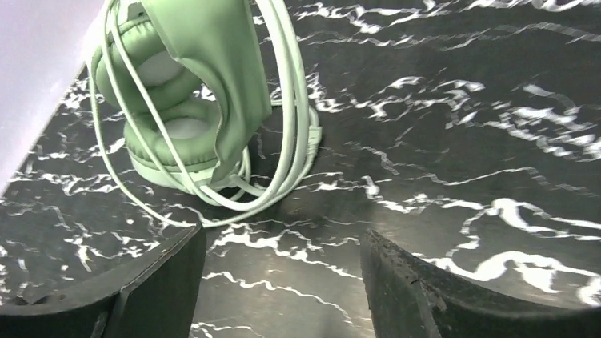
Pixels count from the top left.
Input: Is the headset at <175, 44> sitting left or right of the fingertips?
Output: My answer: left.
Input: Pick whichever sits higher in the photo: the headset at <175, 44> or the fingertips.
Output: In the photo, the headset at <175, 44> appears higher than the fingertips.
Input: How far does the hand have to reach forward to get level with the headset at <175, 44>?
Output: The headset at <175, 44> is 83mm ahead.
